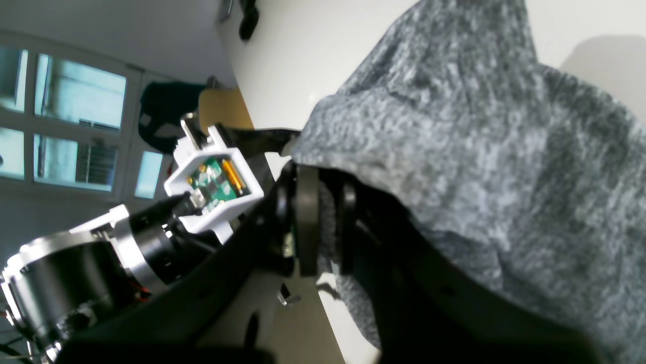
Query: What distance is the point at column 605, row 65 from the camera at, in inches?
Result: Along the camera's viewing axis, the point at column 605, row 65 is 5.8 in out.
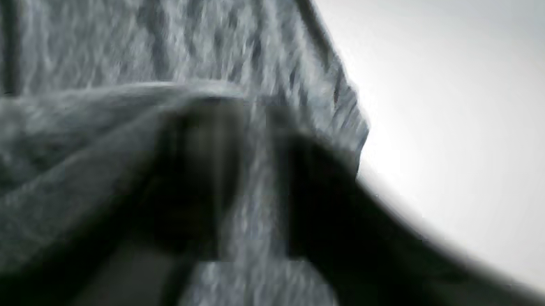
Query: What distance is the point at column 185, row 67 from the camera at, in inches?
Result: Along the camera's viewing axis, the point at column 185, row 67 is 8.2 in out.
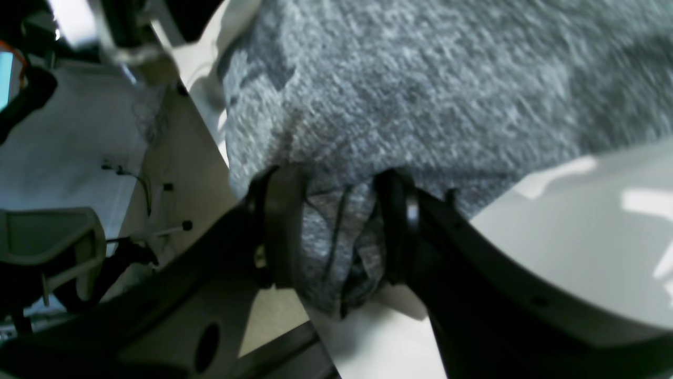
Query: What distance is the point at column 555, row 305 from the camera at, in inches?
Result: Along the camera's viewing axis, the point at column 555, row 305 is 2.0 in out.
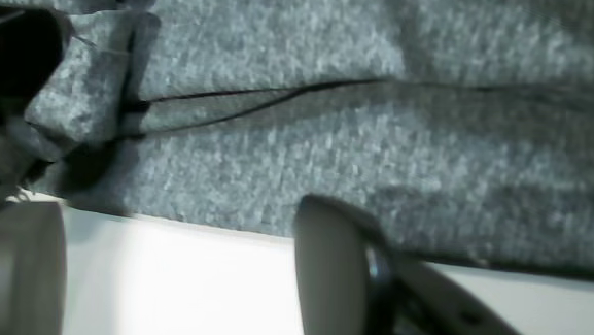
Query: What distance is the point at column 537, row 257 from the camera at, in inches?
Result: Along the camera's viewing axis, the point at column 537, row 257 is 7.5 in out.
